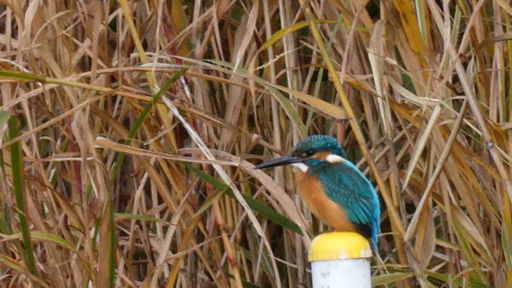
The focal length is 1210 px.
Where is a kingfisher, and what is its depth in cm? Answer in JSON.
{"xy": [333, 186], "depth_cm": 124.8}
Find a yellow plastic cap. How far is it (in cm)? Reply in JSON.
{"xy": [339, 246], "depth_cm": 110.3}
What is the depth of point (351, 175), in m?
1.247
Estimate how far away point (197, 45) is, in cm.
151.6
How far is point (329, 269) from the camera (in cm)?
110.8
